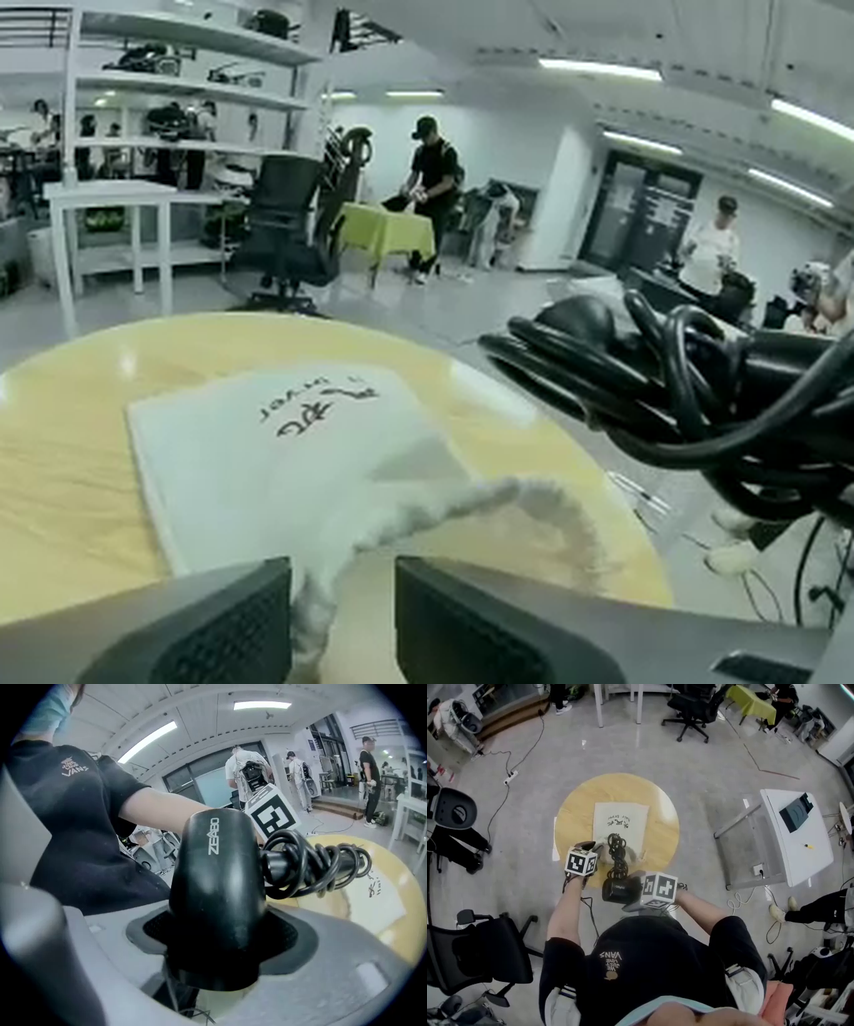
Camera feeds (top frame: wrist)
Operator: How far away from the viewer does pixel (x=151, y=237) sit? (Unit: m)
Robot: Pixel (x=151, y=237) sits about 2.704 m away.
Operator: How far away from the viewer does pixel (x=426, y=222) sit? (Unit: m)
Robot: Pixel (x=426, y=222) sits about 3.624 m away.
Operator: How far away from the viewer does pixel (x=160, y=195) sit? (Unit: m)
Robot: Pixel (x=160, y=195) sits about 1.481 m away.
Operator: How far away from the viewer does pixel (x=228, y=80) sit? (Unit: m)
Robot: Pixel (x=228, y=80) sits about 2.293 m away.
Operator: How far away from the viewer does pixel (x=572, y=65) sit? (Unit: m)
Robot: Pixel (x=572, y=65) sits about 3.741 m away.
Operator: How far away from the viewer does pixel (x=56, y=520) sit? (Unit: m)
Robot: Pixel (x=56, y=520) sits about 0.144 m away.
